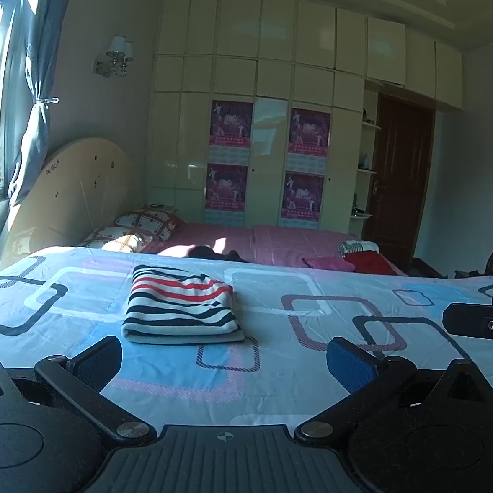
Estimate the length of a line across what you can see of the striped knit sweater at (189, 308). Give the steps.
True size ≈ 20.1 cm
Endpoints: (128, 302), (233, 313)
Size in pixels = sqrt((233 - 128)^2 + (313 - 302)^2) = 106 px
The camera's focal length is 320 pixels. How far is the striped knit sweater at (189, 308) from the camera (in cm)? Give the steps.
Depth = focal length * true size / size in pixels = 320 * 20.1 / 106 = 60.7 cm
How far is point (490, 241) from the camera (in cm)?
225.4
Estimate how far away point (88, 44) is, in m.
1.400
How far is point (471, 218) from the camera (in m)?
2.559
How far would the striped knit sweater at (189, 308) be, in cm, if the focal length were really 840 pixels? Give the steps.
Depth = focal length * true size / size in pixels = 840 * 20.1 / 106 = 159.3 cm
